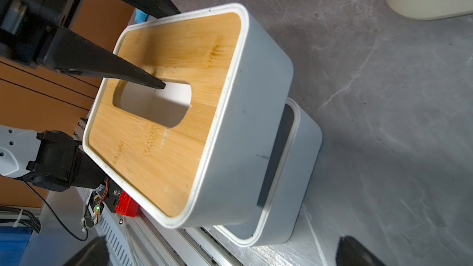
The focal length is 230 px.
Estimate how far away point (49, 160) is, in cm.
40.1
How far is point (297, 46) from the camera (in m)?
0.292
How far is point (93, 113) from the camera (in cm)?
23.5
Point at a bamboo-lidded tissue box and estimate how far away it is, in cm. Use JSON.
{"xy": [180, 142], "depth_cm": 14.1}
